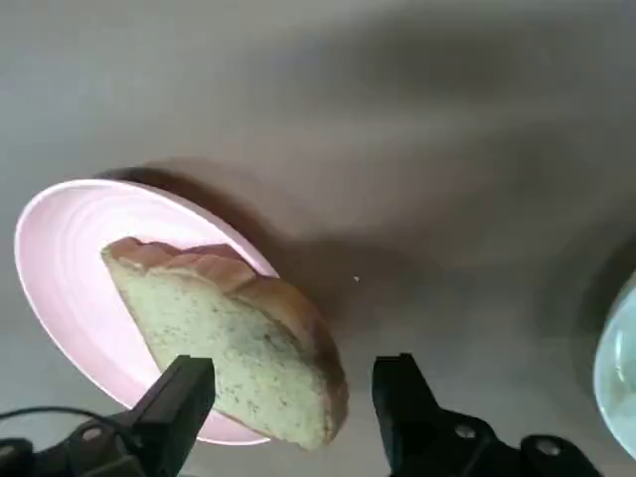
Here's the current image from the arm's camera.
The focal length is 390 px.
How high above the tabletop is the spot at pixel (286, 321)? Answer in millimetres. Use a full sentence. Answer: Measured up from the tabletop, the spot at pixel (286, 321) is at 47 millimetres.
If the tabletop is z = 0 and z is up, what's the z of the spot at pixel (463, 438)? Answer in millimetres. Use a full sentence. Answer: The spot at pixel (463, 438) is 101 millimetres above the tabletop.
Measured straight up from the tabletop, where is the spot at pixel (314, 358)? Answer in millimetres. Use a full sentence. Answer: Relative to the tabletop, the height of the spot at pixel (314, 358) is 49 millimetres.
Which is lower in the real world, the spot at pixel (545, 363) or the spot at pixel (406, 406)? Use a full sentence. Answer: Of the spot at pixel (545, 363) and the spot at pixel (406, 406), the spot at pixel (545, 363) is lower.
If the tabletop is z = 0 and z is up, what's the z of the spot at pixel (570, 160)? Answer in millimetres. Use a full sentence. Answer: Measured up from the tabletop, the spot at pixel (570, 160) is at 0 millimetres.
